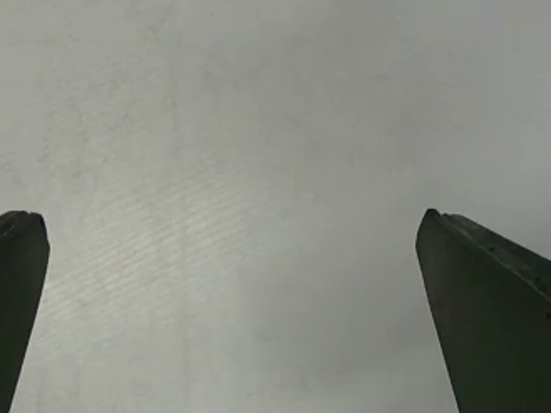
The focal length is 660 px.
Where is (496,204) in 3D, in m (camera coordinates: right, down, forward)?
(0.115, -0.002, 0.354)

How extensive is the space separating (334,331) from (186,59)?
0.169 meters

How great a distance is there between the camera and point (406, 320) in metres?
0.351

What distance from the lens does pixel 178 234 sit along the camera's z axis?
360 millimetres

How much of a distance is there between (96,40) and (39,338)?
170 millimetres

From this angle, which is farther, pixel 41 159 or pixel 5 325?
pixel 41 159

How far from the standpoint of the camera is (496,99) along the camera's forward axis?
0.359 metres

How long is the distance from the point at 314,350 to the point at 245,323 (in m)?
0.038

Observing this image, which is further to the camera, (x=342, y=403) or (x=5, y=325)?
(x=342, y=403)

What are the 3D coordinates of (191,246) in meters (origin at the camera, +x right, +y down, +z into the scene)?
(-0.046, 0.021, 0.359)

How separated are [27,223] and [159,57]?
9.80 inches

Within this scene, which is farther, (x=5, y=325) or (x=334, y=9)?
(x=334, y=9)

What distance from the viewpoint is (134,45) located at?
0.370m

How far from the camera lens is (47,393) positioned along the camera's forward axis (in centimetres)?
35.6

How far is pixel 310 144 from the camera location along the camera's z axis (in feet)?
1.185

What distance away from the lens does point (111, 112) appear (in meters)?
0.367

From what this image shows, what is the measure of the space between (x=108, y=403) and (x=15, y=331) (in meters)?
0.239

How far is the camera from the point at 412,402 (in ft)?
1.142

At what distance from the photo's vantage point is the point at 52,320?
1.178 ft

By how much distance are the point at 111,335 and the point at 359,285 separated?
134 mm

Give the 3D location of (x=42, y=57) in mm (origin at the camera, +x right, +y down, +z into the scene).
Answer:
(-136, -87, 372)
